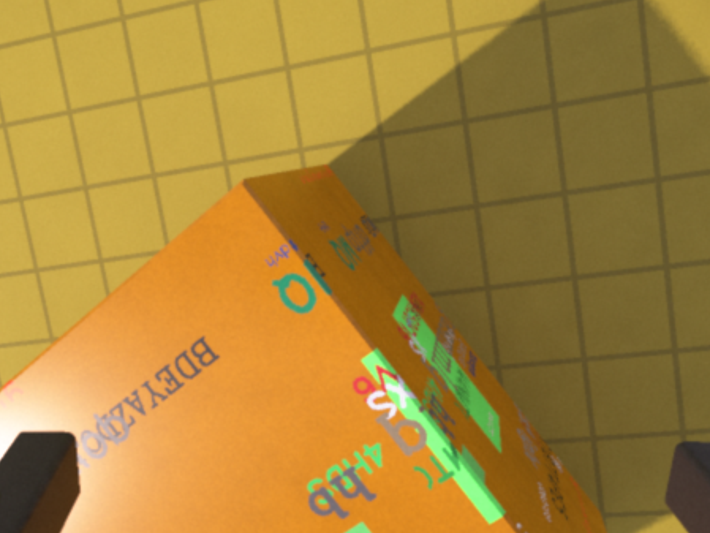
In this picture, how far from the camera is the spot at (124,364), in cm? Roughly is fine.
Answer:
15cm
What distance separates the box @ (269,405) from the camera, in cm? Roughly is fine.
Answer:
14cm
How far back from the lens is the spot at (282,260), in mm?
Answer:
137mm
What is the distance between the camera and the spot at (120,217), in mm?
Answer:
228mm
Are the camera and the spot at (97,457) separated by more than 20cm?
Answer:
no
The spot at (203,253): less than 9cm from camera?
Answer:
no
